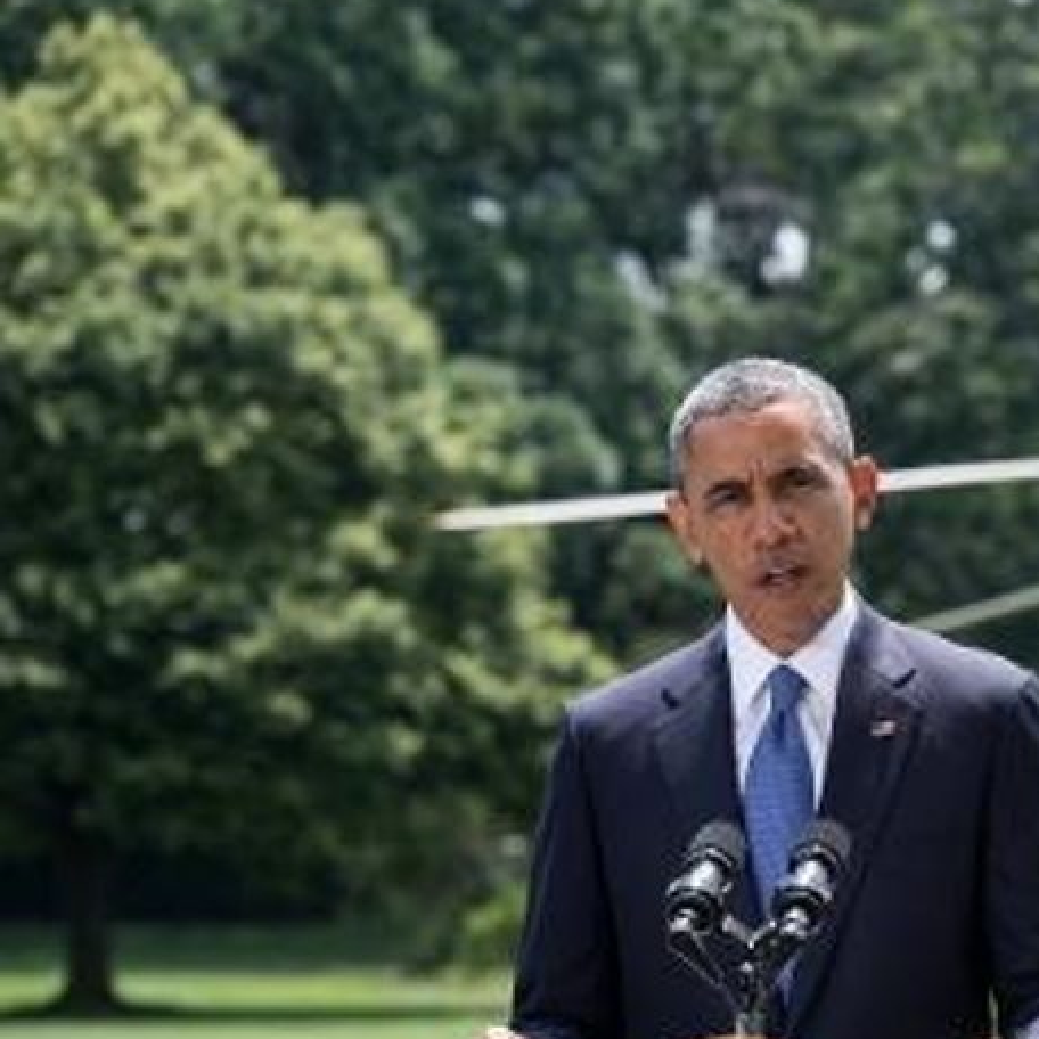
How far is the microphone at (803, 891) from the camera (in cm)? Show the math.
Opposite edges: (839, 824), (782, 945)
True span across the line of sight ≈ 14.6 cm
Span in the image = √((839 − 782)² + (945 − 824)²) = 134 px
Focal length ≈ 10620 px
Depth = focal length × true span ÷ span in the image = 10620 × 14.6 ÷ 134 = 1157.1 cm
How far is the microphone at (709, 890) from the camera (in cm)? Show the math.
Opposite edges: (719, 820), (689, 944)
True span across the line of sight ≈ 13.9 cm
Span in the image = √((719 − 689)² + (944 − 820)²) = 128 px
Depth = focal length × true span ÷ span in the image = 10620 × 13.9 ÷ 128 = 1153.3 cm
